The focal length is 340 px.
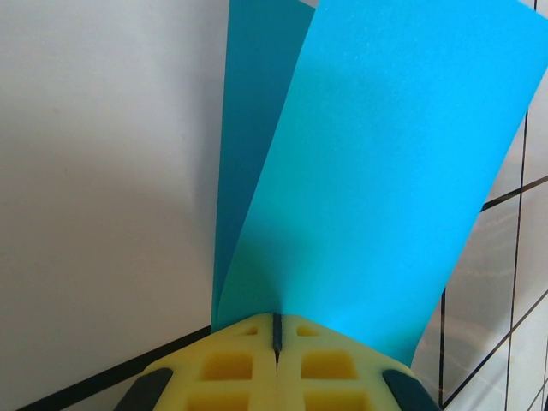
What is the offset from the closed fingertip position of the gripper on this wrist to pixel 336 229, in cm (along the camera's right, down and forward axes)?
(1.7, -2.8, 0.5)

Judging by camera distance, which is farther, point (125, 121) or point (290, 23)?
point (290, 23)

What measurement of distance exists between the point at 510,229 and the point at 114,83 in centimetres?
23.4

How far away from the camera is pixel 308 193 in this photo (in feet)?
0.300

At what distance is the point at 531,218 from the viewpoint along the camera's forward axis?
0.234 m

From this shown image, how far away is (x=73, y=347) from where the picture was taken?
65 millimetres

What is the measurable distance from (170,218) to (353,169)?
2.05 inches

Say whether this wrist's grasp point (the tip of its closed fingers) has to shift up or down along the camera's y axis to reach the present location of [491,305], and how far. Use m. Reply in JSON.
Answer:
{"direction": "down", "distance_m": 0.026}

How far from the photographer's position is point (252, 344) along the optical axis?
0.240ft

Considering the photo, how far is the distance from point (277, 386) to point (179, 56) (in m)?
0.067

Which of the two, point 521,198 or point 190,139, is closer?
point 190,139

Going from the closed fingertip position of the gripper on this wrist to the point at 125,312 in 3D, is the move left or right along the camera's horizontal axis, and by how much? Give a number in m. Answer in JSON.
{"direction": "left", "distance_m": 0.032}

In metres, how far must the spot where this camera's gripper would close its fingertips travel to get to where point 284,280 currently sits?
0.014

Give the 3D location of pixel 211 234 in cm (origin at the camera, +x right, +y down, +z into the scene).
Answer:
(-1.5, 0.6, 8.1)

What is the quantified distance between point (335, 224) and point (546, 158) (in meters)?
0.231

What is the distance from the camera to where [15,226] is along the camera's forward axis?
5.7cm

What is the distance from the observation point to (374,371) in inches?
2.47

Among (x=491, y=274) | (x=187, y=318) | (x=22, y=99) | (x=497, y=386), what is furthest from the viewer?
(x=497, y=386)

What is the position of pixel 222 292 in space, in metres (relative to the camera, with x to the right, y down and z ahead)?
(-0.013, 0.021, 0.085)

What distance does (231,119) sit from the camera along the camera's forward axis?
0.262 feet

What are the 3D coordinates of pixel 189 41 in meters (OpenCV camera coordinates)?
(-0.018, -0.036, 0.072)

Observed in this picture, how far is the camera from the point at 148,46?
0.067 meters

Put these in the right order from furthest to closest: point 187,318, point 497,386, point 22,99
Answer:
point 497,386 > point 187,318 > point 22,99

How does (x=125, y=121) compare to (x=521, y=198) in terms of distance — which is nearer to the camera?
(x=125, y=121)

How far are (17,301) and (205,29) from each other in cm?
6.5

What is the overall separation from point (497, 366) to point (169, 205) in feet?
0.836

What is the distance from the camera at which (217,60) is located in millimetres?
76
